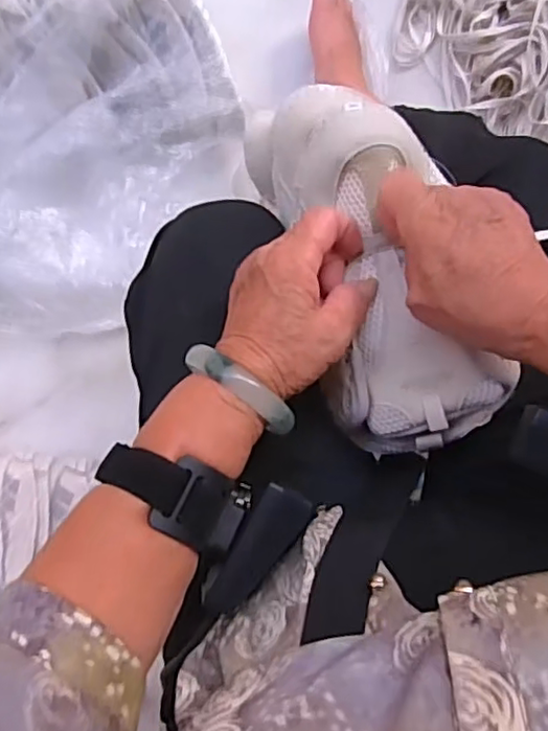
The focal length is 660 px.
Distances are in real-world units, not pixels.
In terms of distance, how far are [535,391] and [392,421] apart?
96mm

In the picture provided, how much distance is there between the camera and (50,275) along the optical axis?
0.688 m

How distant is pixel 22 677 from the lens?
0.250 metres

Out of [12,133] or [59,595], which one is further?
[12,133]

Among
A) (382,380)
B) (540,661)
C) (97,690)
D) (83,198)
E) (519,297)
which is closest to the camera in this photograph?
(540,661)

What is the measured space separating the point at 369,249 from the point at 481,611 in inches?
8.61

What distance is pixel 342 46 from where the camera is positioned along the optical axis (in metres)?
0.747

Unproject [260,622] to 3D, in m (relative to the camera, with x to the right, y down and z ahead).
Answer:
(-0.006, 0.131, 0.339)

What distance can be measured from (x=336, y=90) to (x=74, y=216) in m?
0.384

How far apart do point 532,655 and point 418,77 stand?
2.453 ft

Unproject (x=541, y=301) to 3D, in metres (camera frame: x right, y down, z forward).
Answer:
(0.124, -0.030, 0.297)

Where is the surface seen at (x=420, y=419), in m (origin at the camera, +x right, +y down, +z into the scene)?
(0.085, 0.031, 0.374)

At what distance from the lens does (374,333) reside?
381mm

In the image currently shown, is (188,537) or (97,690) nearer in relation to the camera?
(97,690)

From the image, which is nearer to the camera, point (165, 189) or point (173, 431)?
point (173, 431)

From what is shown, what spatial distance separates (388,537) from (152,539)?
0.406 feet

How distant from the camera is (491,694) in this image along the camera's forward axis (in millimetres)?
204

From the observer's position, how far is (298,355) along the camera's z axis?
32.9cm

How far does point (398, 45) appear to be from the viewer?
805 mm

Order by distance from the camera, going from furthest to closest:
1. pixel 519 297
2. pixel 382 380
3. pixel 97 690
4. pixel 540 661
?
pixel 382 380, pixel 519 297, pixel 97 690, pixel 540 661

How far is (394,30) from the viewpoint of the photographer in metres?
0.803

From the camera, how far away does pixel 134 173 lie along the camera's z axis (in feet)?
2.333

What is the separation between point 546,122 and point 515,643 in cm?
68.2
